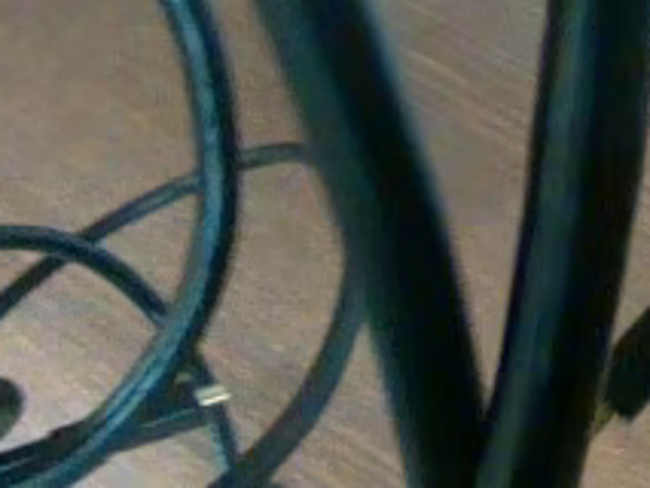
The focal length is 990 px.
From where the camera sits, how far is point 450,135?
1.395 ft

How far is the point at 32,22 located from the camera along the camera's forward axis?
0.519 metres

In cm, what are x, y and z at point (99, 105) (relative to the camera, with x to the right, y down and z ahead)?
(-10.2, -6.5, 48.1)

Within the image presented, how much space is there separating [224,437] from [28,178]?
17.5 cm

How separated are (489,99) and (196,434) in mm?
184

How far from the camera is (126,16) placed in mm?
505

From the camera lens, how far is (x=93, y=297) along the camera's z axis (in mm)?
430

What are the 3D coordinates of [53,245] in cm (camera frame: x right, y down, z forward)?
(-11.3, 0.0, 44.6)

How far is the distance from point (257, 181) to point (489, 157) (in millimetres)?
101

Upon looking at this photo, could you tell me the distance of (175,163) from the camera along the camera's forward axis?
0.453 meters

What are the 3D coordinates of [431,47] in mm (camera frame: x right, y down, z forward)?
(50, -91, 451)

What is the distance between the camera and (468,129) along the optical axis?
1.389 feet

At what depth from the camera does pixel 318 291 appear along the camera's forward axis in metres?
0.405

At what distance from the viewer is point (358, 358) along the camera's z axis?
0.386 metres

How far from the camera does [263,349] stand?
1.306 ft
